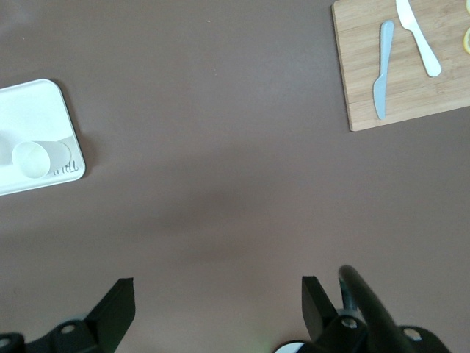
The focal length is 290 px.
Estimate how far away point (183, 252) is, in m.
0.663
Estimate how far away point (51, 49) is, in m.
0.576
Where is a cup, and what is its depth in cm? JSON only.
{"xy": [37, 158], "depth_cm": 58.5}
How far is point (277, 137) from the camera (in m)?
0.585
